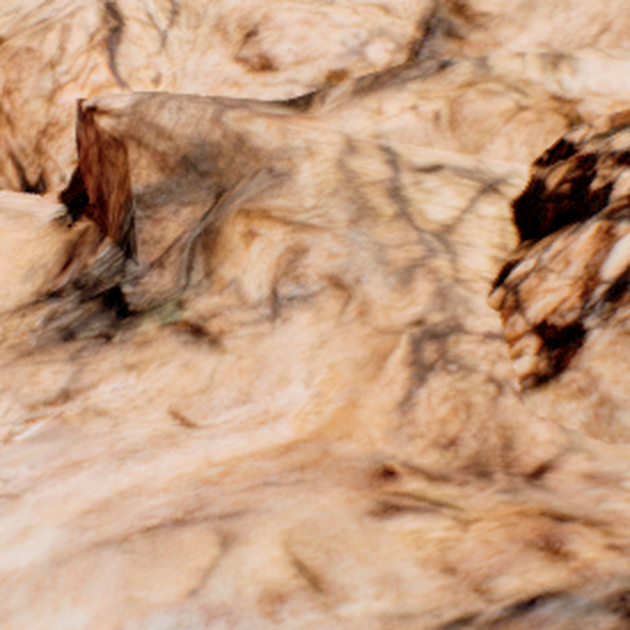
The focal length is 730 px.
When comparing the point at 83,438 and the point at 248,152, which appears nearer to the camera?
the point at 83,438

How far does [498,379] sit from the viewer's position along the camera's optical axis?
5564 mm

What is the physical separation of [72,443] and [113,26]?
9127 mm

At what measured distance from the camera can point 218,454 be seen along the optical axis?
17.9 feet

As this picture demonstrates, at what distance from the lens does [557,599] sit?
10.4 ft

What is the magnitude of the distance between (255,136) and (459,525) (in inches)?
253

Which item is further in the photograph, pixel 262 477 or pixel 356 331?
pixel 356 331

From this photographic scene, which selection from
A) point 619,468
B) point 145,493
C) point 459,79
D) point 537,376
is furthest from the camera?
point 459,79

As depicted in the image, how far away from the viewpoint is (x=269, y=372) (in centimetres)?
638

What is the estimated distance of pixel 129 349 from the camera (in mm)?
7367

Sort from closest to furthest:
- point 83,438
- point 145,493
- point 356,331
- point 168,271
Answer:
point 145,493, point 83,438, point 356,331, point 168,271

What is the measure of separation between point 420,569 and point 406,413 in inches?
71.1

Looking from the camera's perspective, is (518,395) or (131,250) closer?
(518,395)

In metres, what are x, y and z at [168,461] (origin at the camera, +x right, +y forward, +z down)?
(-1.12, 5.42, 1.07)

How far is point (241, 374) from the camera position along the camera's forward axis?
6475 millimetres

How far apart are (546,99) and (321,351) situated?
5151mm

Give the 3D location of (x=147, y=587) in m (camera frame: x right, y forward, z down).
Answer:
(-0.91, 3.90, 1.42)

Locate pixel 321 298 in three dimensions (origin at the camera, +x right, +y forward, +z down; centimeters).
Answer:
(1, 685, -17)

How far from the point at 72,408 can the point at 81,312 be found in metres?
1.72

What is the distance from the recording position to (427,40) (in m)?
12.3

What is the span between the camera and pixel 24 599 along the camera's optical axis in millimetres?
3916

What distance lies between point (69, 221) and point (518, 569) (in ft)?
30.3

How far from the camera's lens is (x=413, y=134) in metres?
9.77
